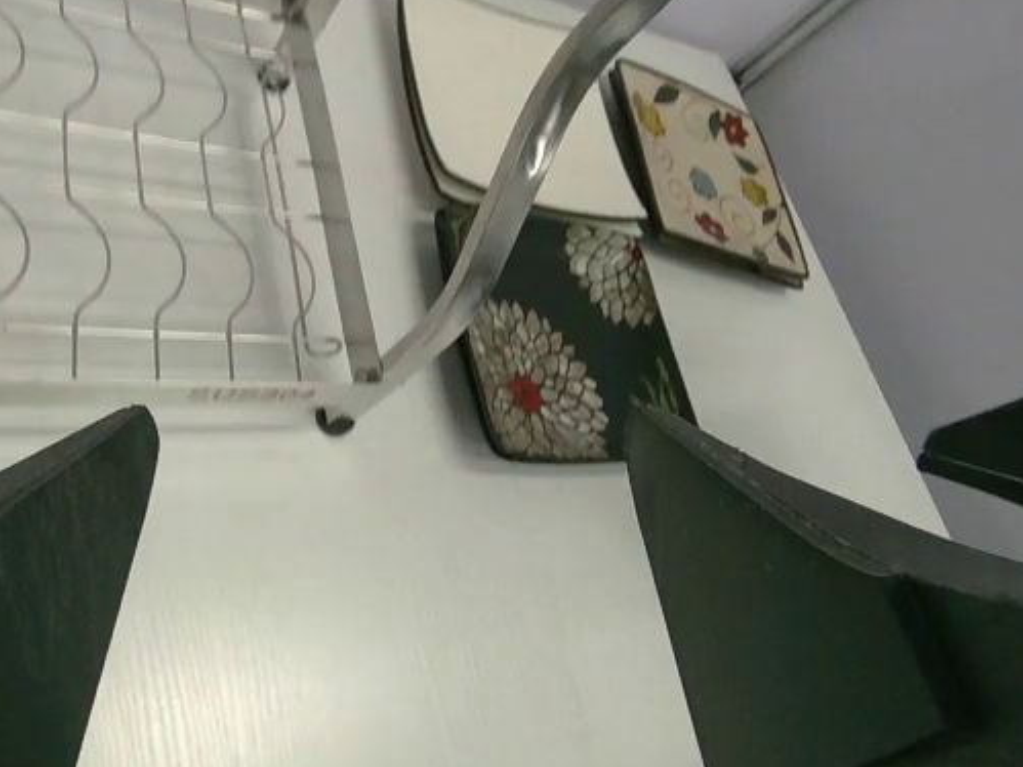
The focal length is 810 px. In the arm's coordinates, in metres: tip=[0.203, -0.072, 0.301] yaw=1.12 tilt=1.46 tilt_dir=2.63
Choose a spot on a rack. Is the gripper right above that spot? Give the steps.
Rack: at (37, 163)
Where the gripper would land: (105, 662)
Gap right in the picture ~ -0.088 m
Gap up in the picture ~ 0.253 m
Picture right, in the arm's axes = (cos(yaw), sin(yaw)) = (cos(1.12), sin(1.12)) = (0.436, 0.900)
Picture up, in the arm's axes = (-sin(yaw), cos(yaw)) = (-0.900, 0.436)
Move = gap right * picture right + gap up * picture up = -0.088 * (0.436, 0.900) + 0.253 * (-0.900, 0.436) = (-0.266, 0.031) m
Target = tip + move = (0.203, -0.072) + (-0.266, 0.031) = (-0.063, -0.041) m
Length of the move = sqrt((-0.266)**2 + 0.031**2) = 0.268 m
Lined up (within 0.02 m)? 0.268 >= 0.02, so no
